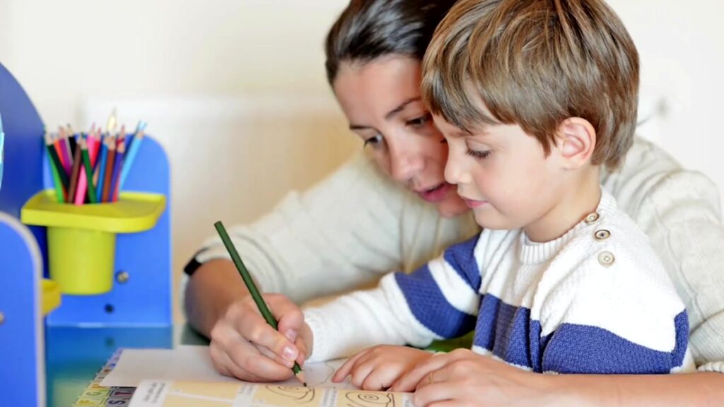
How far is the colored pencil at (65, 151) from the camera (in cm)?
169.3
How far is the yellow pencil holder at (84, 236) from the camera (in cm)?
164.5
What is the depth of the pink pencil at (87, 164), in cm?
167.5
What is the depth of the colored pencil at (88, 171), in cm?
167.1
